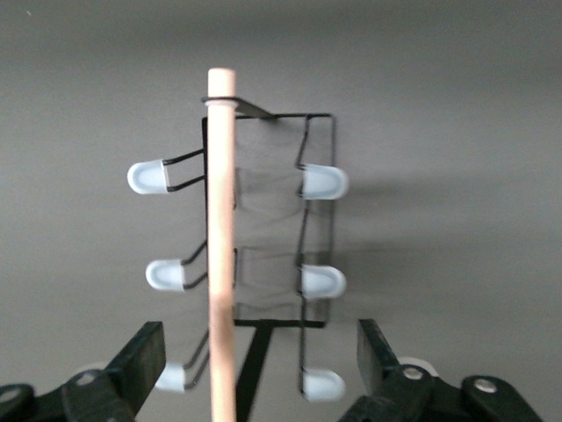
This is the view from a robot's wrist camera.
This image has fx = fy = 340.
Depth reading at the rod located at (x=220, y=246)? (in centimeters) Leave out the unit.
18.5
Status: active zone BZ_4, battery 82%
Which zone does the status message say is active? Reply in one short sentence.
The active zone is BZ_4.
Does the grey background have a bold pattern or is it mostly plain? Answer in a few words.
Mostly plain, with soft shadows
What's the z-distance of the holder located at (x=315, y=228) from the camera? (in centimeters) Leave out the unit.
35.9
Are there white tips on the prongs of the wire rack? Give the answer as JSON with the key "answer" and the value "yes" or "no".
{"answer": "yes"}
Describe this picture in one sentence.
A black wire rack with white-tipped prongs stands on a grey surface behind a pale upright rod, with dark gripper fingers at the lower corners.
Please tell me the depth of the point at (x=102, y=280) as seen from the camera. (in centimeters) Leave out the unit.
39.6
